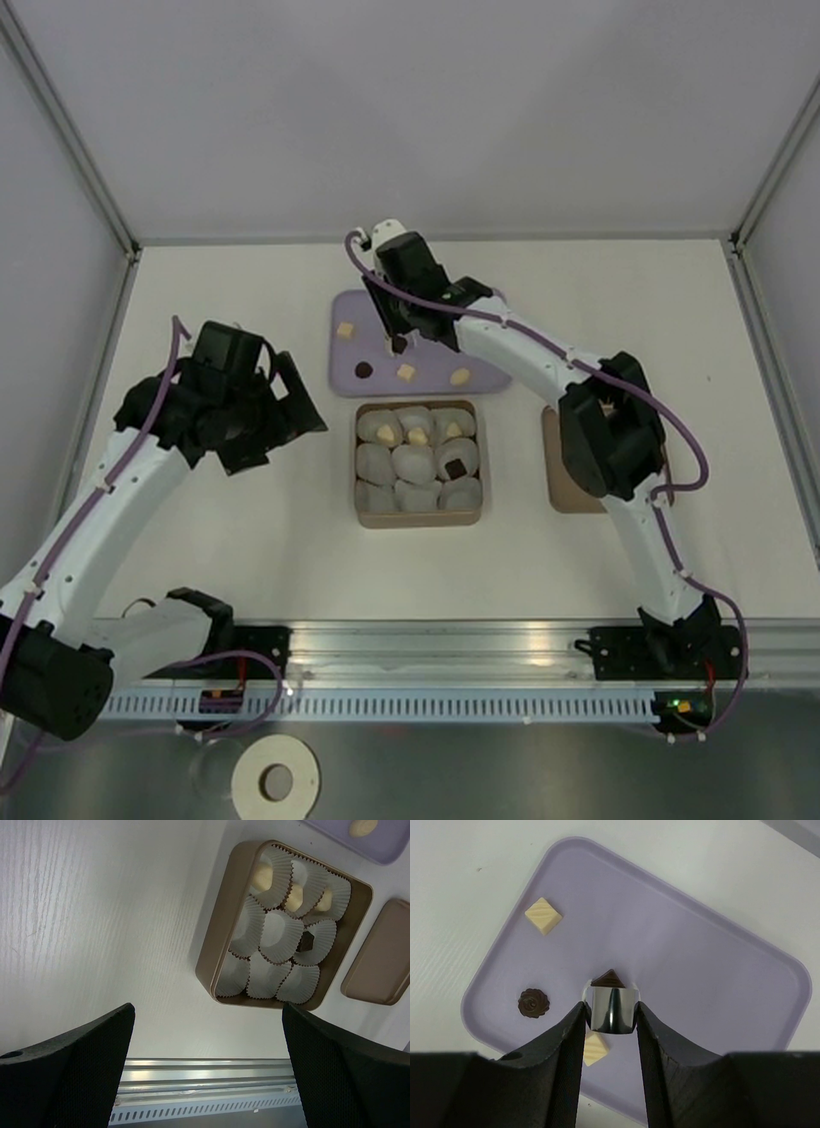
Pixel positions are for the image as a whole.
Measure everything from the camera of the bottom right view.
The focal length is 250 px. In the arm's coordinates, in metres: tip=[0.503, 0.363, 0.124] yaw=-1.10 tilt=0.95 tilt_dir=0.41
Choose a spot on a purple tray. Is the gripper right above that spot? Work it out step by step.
Purple tray: pixel (717, 980)
Going straight down, the gripper lands at: (610, 1009)
Offset right in the picture ≈ 0.121 m
Offset up in the picture ≈ 0.022 m
Picture right, in the arm's axes = (cos(yaw), sin(yaw)) = (cos(-1.10), sin(-1.10)) = (0.454, -0.891)
Picture up, in the arm's axes = (-sin(yaw), cos(yaw)) = (0.891, 0.454)
Move = offset right × picture right + offset up × picture up = 0.121 × (0.454, -0.891) + 0.022 × (0.891, 0.454) = (0.075, -0.098) m
New position = tip + move = (0.503, 0.363) + (0.075, -0.098) = (0.578, 0.265) m
Distance to move = √(0.075² + (-0.098)²) = 0.123 m
Lined up (within 0.02 m)? 0.123 ≥ 0.02, so no
